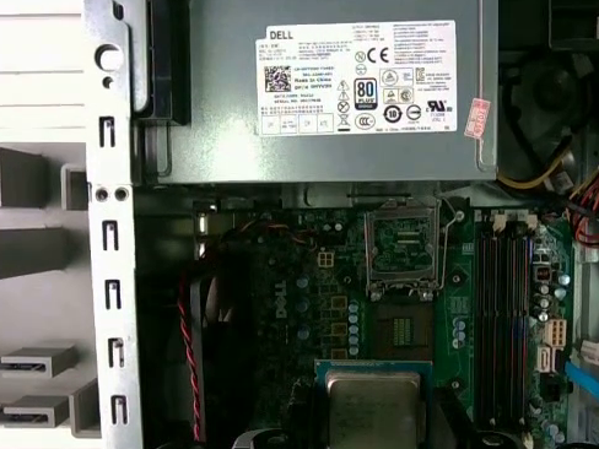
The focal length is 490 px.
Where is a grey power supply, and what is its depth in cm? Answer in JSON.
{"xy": [332, 82], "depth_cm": 18.9}
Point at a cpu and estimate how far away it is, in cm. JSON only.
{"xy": [373, 416], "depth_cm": 16.0}
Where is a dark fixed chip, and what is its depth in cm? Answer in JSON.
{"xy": [401, 330], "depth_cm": 33.7}
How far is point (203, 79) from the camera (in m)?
0.189
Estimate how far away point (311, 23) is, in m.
0.187
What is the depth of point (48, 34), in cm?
34.4
